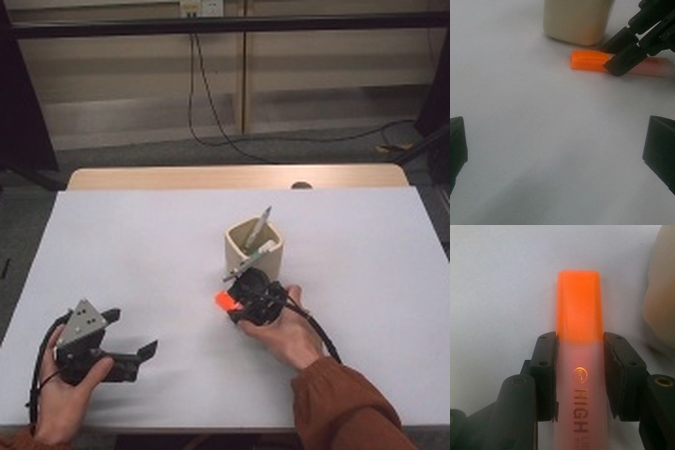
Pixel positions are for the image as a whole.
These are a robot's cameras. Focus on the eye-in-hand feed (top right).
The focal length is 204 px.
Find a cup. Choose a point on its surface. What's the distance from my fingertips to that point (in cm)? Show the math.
Where the fingertips would meet: pixel (552, 126), depth ≈ 11.4 cm
Cup: pixel (578, 21), depth ≈ 24.4 cm
Ahead = object depth − fingertip depth = 24.4 − 11.4 = 13.0 cm
Right of the fingertips ≈ 4.1 cm
Down from the fingertips ≈ -11.7 cm
Straight-line distance = √(ahead² + right² + down²) = √(13.0² + 4.1² + (-11.7)²) = 18.0 cm
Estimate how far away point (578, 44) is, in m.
0.268
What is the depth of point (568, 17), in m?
0.243
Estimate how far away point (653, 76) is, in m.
0.237
